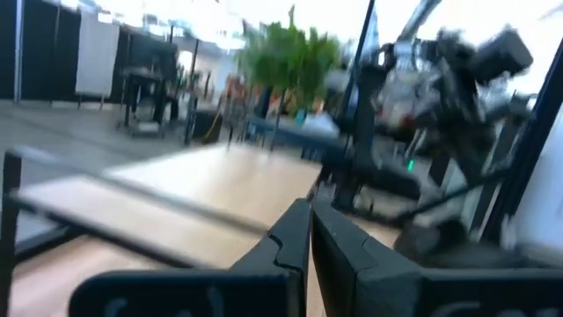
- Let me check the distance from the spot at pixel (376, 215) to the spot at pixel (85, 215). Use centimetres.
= 66.8
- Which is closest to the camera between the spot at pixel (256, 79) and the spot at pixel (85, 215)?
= spot at pixel (85, 215)
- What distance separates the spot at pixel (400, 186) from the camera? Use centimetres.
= 92.6
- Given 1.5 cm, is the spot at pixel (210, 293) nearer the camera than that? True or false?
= false
